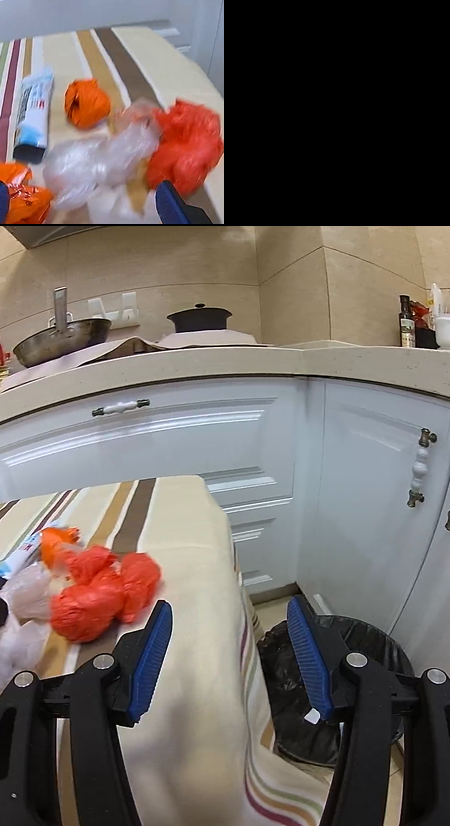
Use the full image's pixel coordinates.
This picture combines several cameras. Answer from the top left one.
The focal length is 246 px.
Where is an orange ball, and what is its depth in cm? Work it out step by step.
Pixel: (87, 102)
Opposite edges: (69, 83), (99, 123)
Size in the image = sqrt((99 - 69)^2 + (123 - 83)^2) = 50 px
Real size: about 4.5 cm
Depth = focal length * real size / size in the image = 246 * 4.5 / 50 = 22.1 cm
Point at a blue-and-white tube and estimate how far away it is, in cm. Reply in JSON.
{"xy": [33, 116], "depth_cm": 20.9}
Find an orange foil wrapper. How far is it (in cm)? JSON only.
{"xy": [28, 207], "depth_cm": 12.7}
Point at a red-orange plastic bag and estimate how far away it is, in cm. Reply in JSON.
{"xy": [186, 148], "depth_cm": 15.6}
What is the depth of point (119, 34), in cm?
38.6
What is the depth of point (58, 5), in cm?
49.8
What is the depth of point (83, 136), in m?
0.224
